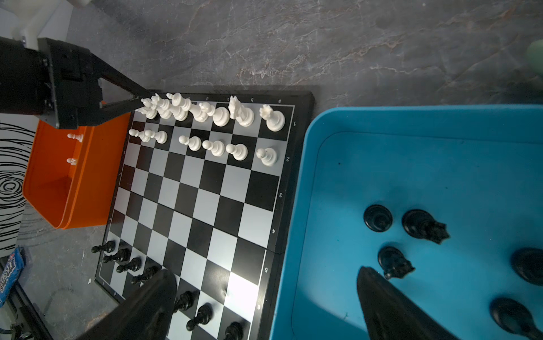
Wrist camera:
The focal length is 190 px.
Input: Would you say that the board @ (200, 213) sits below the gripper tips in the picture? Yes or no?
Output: no
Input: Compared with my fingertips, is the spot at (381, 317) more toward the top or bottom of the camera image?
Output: bottom
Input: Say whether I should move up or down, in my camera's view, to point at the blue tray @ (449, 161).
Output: up
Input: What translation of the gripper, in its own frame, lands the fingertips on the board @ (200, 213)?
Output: left: 7.0 cm, down: 4.9 cm, forward: 10.7 cm
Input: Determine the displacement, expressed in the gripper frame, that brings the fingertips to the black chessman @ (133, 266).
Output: left: 16.4 cm, down: 12.2 cm, forward: 10.1 cm
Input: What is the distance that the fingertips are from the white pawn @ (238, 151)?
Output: 11.6 cm
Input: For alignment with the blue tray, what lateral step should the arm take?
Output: right: 13.4 cm
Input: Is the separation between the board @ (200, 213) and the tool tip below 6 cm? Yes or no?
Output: no
